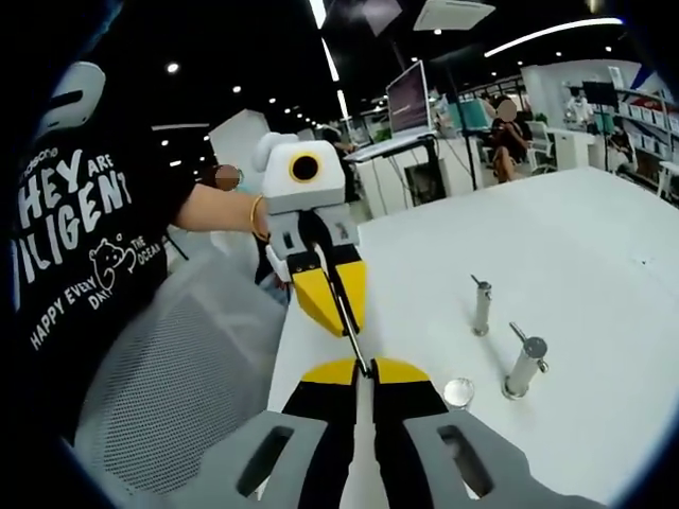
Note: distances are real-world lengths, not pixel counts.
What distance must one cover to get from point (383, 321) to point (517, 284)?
0.18m

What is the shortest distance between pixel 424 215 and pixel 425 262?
0.20 meters

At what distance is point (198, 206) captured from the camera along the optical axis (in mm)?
290

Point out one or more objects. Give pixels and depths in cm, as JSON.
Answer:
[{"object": "cotter pin", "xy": [350, 330], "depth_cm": 12.1}]

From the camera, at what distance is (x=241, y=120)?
3190 mm

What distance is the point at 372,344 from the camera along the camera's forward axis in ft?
0.79

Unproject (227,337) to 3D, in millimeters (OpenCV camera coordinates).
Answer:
(-161, 100, 242)

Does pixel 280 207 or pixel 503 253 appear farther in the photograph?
pixel 503 253

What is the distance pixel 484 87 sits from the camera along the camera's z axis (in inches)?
121.21

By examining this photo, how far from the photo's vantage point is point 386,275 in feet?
1.15

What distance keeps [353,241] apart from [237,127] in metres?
4.42

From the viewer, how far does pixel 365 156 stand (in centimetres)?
57.9

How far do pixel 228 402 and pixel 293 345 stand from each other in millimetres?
118

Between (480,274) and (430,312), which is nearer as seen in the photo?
(430,312)

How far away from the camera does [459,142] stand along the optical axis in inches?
68.65

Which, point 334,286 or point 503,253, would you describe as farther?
point 503,253

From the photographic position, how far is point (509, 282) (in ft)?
0.79

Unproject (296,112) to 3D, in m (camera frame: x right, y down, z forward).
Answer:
(-1.318, -3.374, 4.278)
